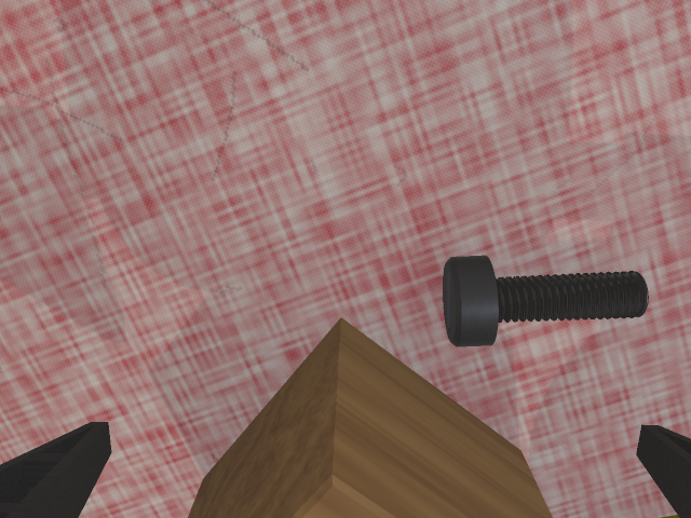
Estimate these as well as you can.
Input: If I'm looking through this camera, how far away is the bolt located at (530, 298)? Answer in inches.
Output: 4.5 inches
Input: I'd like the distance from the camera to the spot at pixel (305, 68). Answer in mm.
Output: 113 millimetres
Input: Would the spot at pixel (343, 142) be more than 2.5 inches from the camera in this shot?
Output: Yep
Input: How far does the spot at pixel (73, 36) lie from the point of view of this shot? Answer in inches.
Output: 4.4 inches
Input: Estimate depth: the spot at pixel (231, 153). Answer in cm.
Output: 11.9 centimetres
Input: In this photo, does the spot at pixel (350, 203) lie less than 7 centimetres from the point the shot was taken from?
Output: Nope
